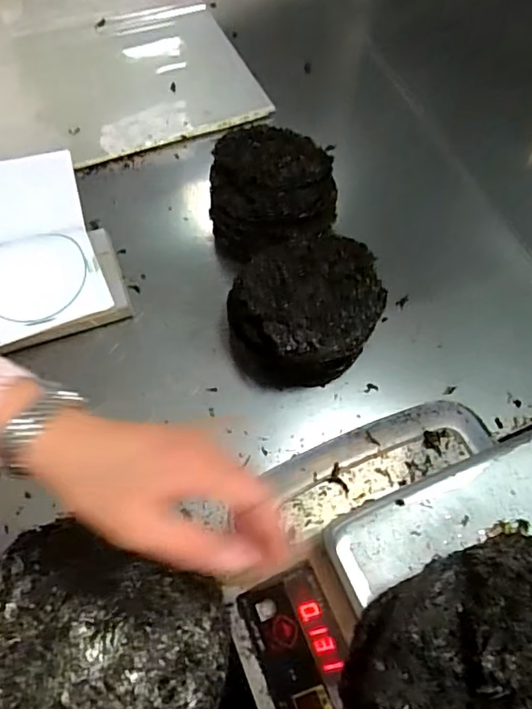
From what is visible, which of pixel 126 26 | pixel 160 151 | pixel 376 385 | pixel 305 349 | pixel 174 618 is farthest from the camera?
pixel 126 26

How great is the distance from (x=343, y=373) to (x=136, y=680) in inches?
19.47

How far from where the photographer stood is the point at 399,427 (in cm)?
58.0

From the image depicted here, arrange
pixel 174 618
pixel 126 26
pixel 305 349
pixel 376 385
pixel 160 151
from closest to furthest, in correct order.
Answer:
pixel 174 618 → pixel 305 349 → pixel 376 385 → pixel 160 151 → pixel 126 26

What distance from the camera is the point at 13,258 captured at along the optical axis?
79.7 cm

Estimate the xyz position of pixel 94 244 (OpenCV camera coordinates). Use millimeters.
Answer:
(-264, -170, 820)

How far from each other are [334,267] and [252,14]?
153.6 centimetres

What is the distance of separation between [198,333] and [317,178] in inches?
12.09

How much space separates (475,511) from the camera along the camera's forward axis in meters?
0.417

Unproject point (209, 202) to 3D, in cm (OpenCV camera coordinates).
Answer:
(-9.7, -26.0, 90.9)

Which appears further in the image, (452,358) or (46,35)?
(46,35)

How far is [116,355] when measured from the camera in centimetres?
79.0

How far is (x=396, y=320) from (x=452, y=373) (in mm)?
117

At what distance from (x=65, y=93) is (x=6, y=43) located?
0.525 ft

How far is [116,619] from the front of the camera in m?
0.404

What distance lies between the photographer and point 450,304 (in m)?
0.837

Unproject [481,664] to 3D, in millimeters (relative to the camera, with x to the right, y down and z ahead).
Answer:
(120, 172, 295)

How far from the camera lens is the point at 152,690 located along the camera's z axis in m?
0.382

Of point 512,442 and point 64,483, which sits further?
point 512,442

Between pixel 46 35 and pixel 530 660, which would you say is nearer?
pixel 530 660

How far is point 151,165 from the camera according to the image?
0.956 metres

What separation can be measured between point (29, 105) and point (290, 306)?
75.2 centimetres

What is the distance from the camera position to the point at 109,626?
40.1 centimetres
